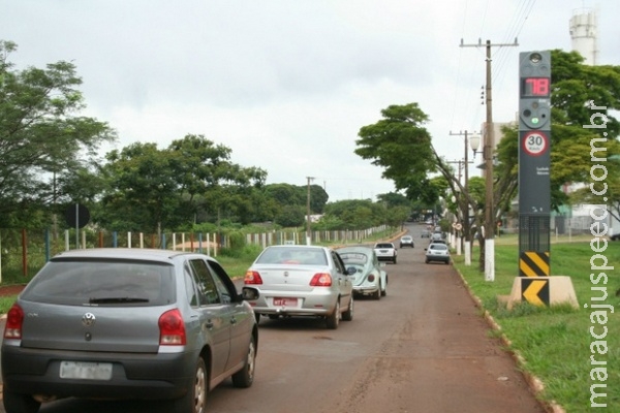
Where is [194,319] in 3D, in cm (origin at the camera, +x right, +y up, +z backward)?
(-102, -100, -722)

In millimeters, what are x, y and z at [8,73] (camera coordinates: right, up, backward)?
(-9546, 4208, -25891)

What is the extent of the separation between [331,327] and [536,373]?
244 inches

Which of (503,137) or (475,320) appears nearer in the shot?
(475,320)

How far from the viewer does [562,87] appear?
3506cm

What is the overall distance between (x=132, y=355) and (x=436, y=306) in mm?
16060

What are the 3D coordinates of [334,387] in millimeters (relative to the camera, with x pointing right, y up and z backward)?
(284, -2119, -9547)

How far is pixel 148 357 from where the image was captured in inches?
267

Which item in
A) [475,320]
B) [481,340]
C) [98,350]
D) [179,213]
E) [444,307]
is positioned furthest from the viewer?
[179,213]

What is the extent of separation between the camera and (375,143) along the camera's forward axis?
40000mm

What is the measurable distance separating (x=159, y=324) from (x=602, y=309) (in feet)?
36.7

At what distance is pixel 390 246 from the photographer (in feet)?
179

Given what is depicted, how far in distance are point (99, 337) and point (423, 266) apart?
1702 inches

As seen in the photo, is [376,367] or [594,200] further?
[594,200]

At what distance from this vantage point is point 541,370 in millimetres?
9930

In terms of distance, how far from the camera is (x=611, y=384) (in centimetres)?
847

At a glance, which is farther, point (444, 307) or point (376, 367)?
point (444, 307)

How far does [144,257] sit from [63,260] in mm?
715

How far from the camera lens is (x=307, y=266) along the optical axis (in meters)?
15.1

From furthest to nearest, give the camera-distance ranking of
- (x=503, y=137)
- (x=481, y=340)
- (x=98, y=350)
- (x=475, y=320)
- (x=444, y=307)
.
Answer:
1. (x=503, y=137)
2. (x=444, y=307)
3. (x=475, y=320)
4. (x=481, y=340)
5. (x=98, y=350)

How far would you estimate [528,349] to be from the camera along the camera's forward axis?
11750mm

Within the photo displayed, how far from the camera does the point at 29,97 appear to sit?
25359 millimetres

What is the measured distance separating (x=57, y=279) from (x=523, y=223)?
41.2 feet
